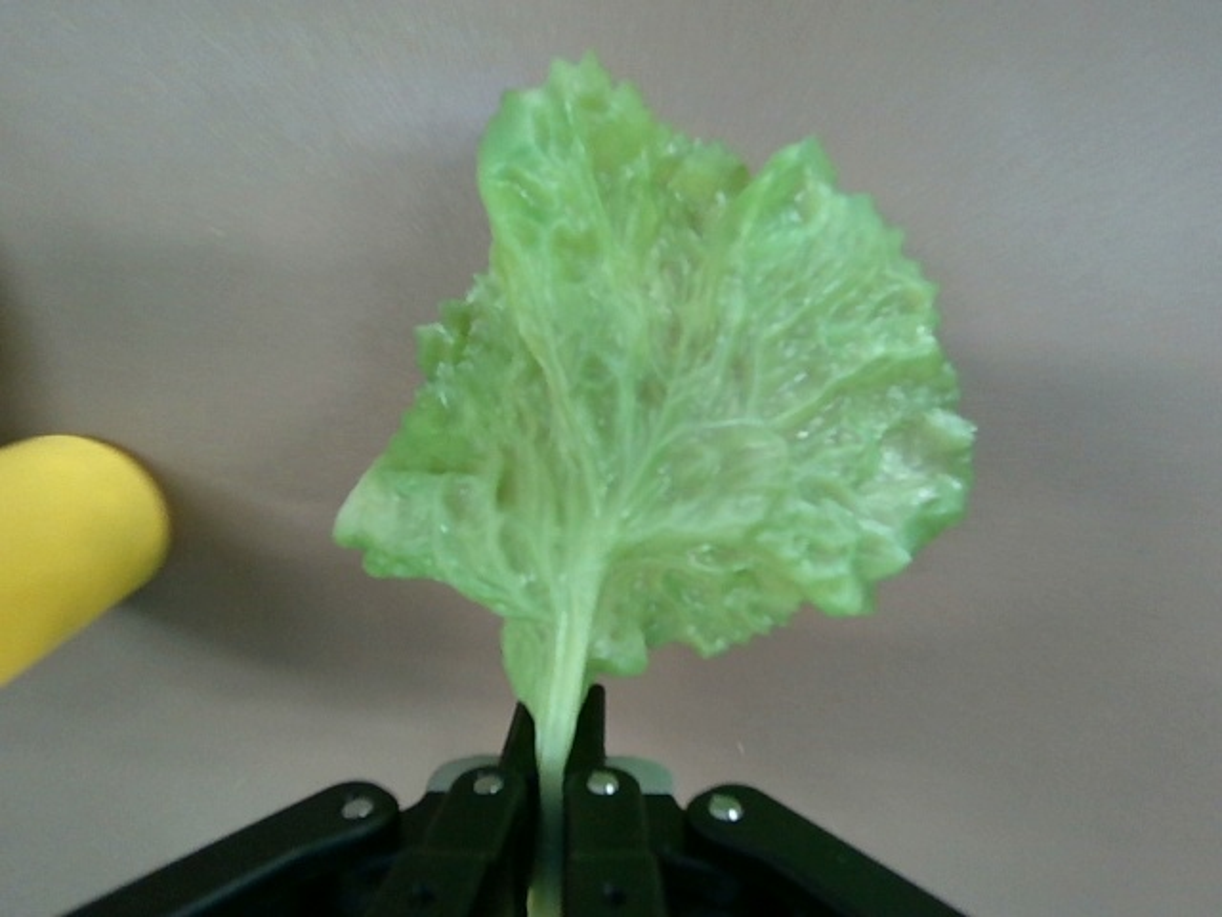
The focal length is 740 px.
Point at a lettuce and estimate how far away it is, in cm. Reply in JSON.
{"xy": [684, 430], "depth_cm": 13.9}
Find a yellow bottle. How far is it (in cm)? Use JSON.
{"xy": [83, 511], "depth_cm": 17.5}
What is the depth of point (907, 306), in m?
0.141
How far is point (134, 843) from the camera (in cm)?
24.3
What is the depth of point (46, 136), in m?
0.176
